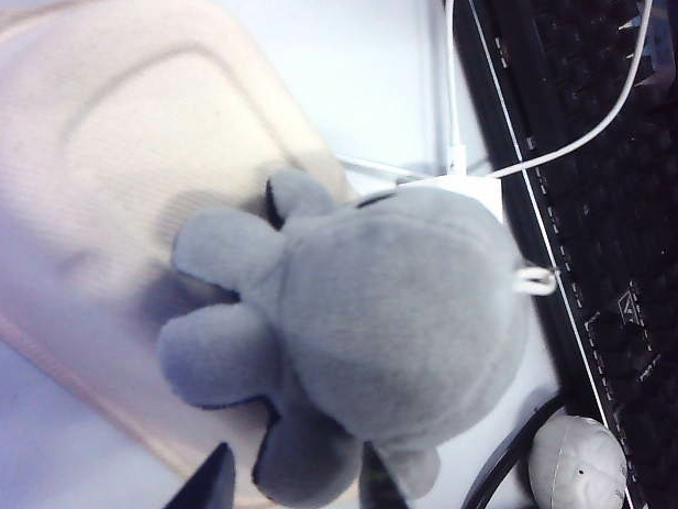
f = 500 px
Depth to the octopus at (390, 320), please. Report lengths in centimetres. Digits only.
9.0
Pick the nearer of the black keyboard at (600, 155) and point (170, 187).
point (170, 187)
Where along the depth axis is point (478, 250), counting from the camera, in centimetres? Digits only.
9.4
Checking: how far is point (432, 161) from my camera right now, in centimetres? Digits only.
25.5
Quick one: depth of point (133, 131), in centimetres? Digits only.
11.5
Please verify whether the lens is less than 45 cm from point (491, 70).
yep
